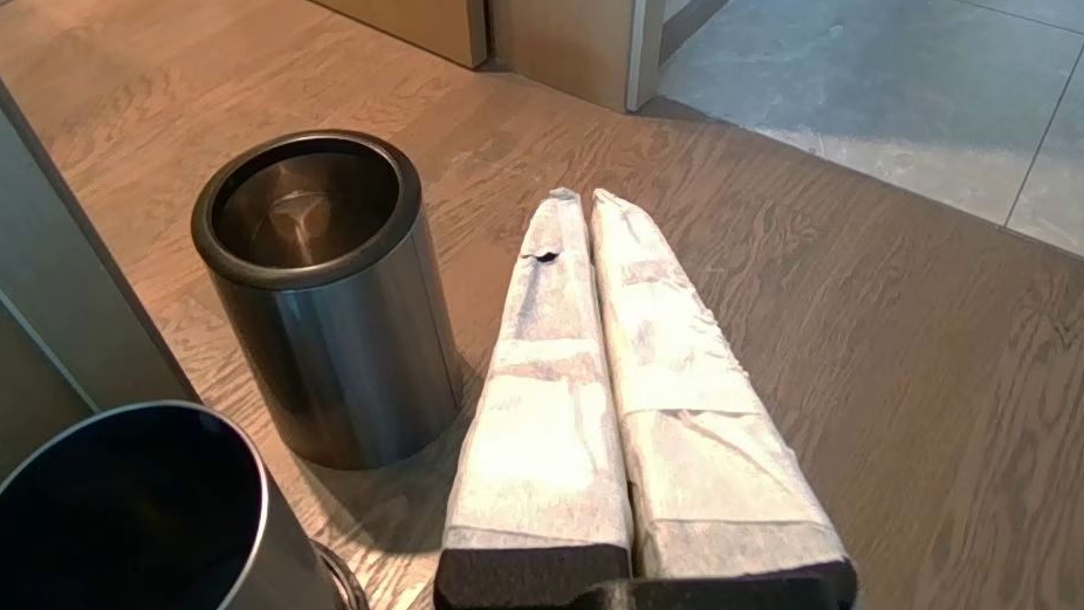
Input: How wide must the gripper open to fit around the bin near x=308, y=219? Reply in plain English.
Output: Probably around 0.193 m.
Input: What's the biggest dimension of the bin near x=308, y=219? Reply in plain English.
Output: I'd put the bin near x=308, y=219 at 0.364 m.
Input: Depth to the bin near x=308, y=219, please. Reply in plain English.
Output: About 0.757 m.
